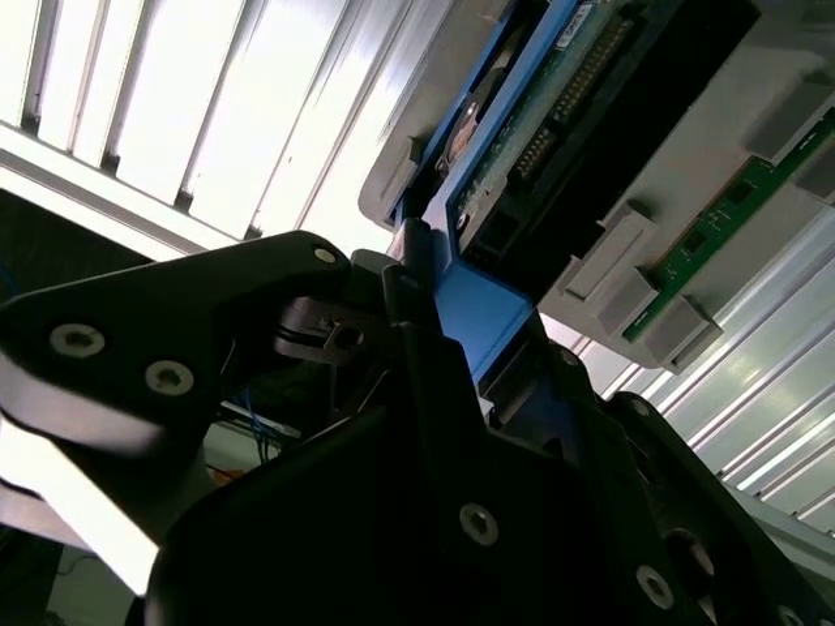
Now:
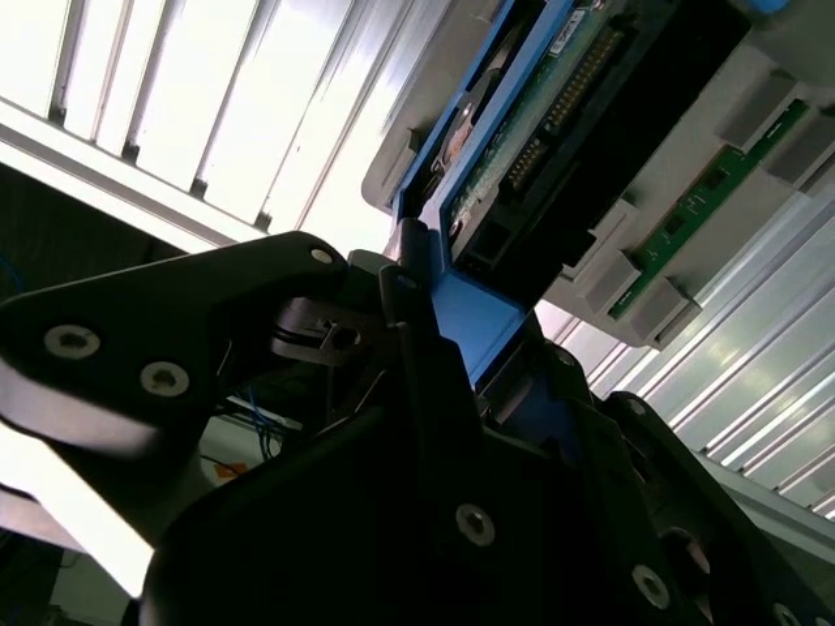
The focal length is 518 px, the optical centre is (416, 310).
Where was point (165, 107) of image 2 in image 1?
[146, 115]
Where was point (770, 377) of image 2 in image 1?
[793, 397]
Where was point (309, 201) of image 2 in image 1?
[303, 213]
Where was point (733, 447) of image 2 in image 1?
[751, 471]
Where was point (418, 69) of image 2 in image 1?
[419, 71]
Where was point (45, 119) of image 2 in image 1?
[17, 128]
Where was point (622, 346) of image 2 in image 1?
[635, 366]
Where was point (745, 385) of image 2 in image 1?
[766, 405]
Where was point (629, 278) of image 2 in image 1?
[646, 298]
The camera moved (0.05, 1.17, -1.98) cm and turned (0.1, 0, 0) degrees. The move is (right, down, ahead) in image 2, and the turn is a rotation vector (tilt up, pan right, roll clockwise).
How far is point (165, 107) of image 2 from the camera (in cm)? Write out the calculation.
Same point in image 1: (146, 115)
Lens distortion: small
Corrected for the turn = (146, 115) rotated by (-0.1, 0, 0) degrees = (146, 116)
Disparity in x = 146 - 165 = -19 px
Pixels from centre = 146 - 416 = -270 px
Depth = (focal length * move right - pixels from centre * move ahead) / disparity = (518 * 0.05 - (-270) * (-1.98)) / (-19) = (25.9 - 534.6) / (-19) = -508.7 / (-19) = 26.8 cm
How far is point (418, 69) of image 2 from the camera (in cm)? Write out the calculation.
Same point in image 1: (419, 71)
Lens distortion: small
Corrected for the turn = (419, 71) rotated by (-0.1, 0, 0) degrees = (419, 72)
Disparity in y = 72 - 69 = 3 px, too small to triangulate
Estimated depth ≈ 26.0 cm
